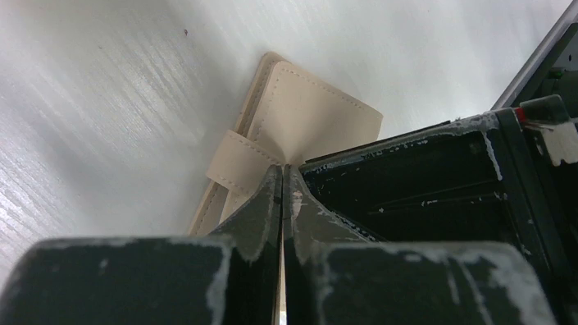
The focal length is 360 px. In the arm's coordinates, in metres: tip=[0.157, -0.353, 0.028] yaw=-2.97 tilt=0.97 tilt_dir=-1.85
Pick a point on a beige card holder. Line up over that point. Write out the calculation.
Beige card holder: at (302, 121)
Going straight down, the gripper lands at: (256, 166)
Gap right in the image ≈ 0.014 m
Gap up in the image ≈ 0.021 m
Image right, in the arm's axes = (cos(yaw), sin(yaw)) = (cos(-2.97), sin(-2.97)) = (-0.985, -0.171)
Image up, in the arm's axes = (-sin(yaw), cos(yaw)) = (0.171, -0.985)
Move = gap right × image right + gap up × image up = 0.014 × (-0.985, -0.171) + 0.021 × (0.171, -0.985) = (-0.010, -0.023) m
Goal = tip + move = (0.157, -0.353) + (-0.010, -0.023) = (0.147, -0.376) m
Length of the move = √((-0.010)² + (-0.023)²) = 0.025 m
Lined up before the move (within 0.02 m)? 0.025 ≥ 0.02, so no
